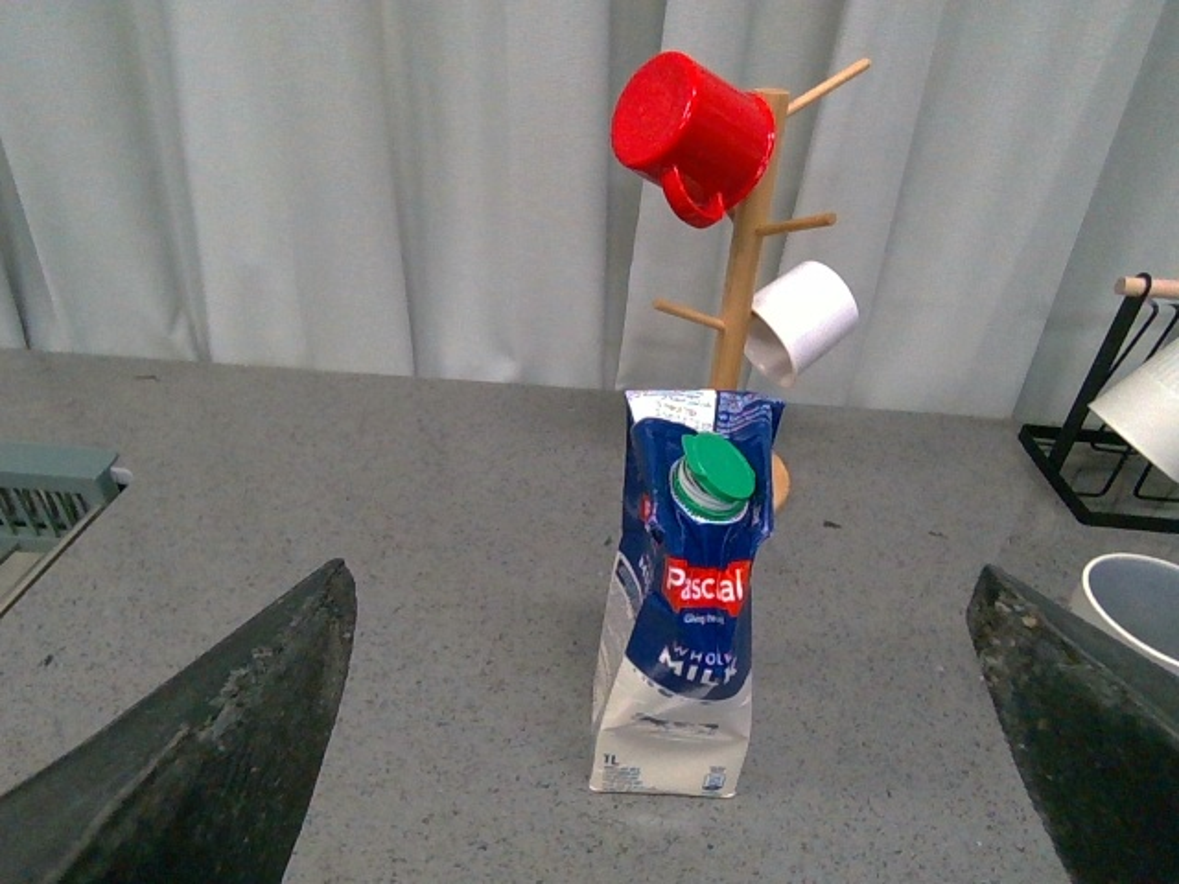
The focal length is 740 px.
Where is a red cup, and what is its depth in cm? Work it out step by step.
Location: (689, 115)
Edges: (634, 75), (755, 189)
Apparent size = √((755 - 634)² + (189 - 75)²) = 166 px
True size ≈ 9.5 cm
Depth = focal length · true size / apparent size = 740 · 9.5 / 166 = 42.3 cm
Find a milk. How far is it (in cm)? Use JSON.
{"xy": [678, 643], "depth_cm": 27.7}
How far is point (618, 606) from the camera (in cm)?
37.2
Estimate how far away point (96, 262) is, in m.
0.673
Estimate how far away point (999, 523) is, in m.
0.576
